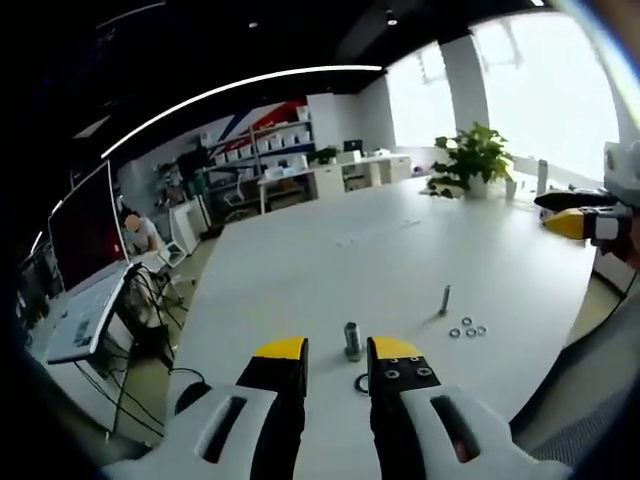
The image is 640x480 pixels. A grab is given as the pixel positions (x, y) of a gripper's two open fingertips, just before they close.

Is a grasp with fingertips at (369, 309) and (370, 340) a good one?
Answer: No

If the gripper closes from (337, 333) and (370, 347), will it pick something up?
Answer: Yes

